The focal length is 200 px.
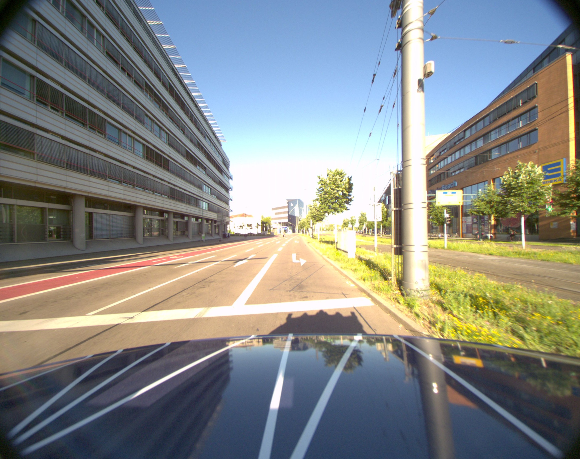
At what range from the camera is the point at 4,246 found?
1096 cm

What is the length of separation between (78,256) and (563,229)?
5025cm

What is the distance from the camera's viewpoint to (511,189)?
48.6ft

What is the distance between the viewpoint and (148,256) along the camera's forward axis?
16.1m

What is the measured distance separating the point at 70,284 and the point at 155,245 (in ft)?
55.8

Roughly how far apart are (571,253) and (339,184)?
15.5m

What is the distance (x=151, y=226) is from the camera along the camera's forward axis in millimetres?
23479

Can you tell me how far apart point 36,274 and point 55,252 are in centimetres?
476

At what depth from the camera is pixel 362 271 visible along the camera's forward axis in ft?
23.2

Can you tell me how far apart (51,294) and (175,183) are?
76.8 ft

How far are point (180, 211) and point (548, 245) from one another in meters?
43.5

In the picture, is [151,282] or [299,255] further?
[299,255]

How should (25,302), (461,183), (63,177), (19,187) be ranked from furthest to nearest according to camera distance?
(461,183), (63,177), (19,187), (25,302)

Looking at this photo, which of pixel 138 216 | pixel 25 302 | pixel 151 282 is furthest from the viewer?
pixel 138 216

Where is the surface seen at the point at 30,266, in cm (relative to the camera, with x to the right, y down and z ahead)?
(-1376, 185, 1076)

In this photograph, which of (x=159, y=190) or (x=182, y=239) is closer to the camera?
(x=159, y=190)

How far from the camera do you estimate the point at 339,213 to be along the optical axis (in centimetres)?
1426

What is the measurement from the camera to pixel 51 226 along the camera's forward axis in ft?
44.0

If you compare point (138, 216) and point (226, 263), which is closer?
point (226, 263)

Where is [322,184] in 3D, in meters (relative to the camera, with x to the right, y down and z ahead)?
(2.14, -3.23, 14.01)

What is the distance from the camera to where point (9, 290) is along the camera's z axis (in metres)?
6.68

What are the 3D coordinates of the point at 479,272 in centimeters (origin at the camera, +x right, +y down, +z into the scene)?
(797, 173, 861)

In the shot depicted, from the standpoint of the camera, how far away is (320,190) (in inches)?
571
